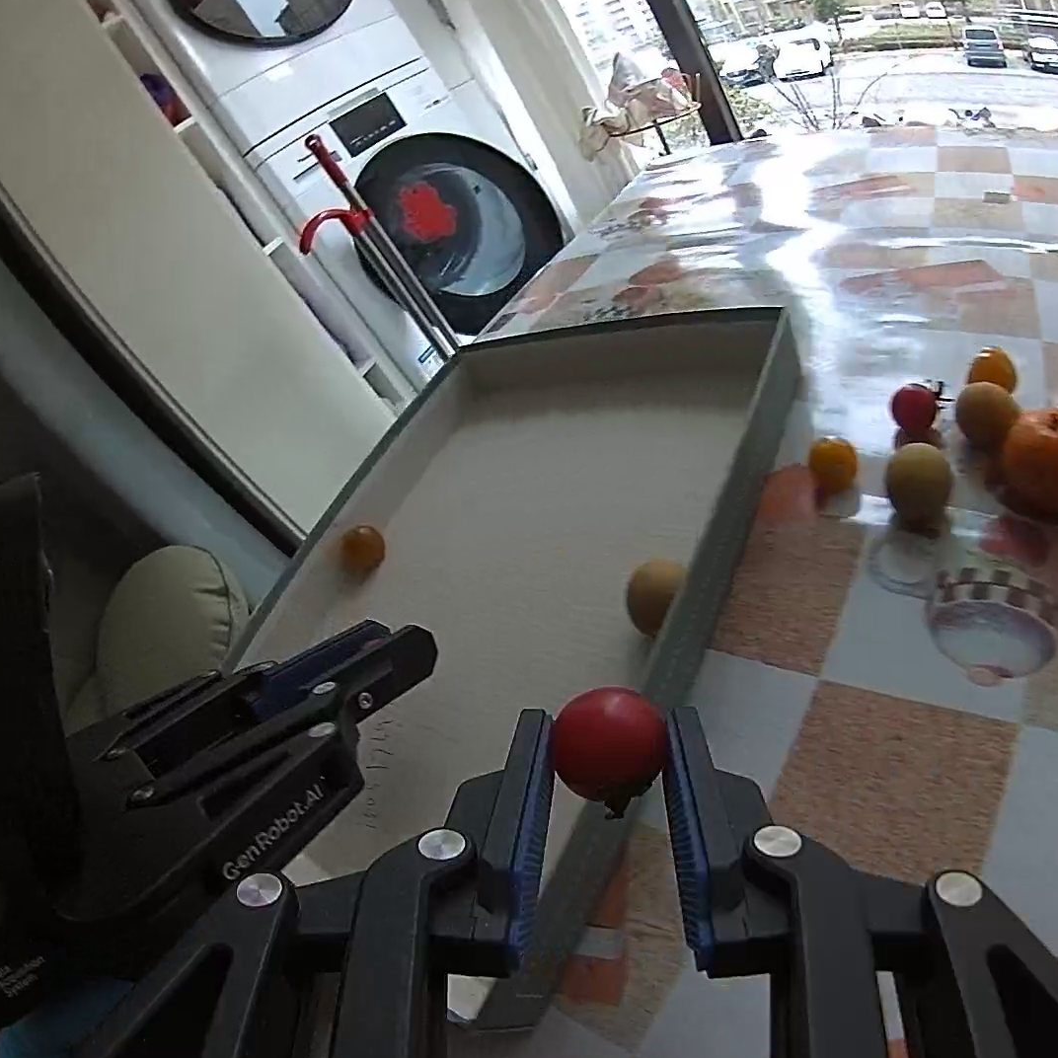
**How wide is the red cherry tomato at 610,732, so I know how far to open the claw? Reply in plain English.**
Around 2.0 cm across.

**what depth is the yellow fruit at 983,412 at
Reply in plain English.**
The yellow fruit at 983,412 sits about 18.8 cm away.

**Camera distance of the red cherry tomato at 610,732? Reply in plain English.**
Depth: 10.4 cm.

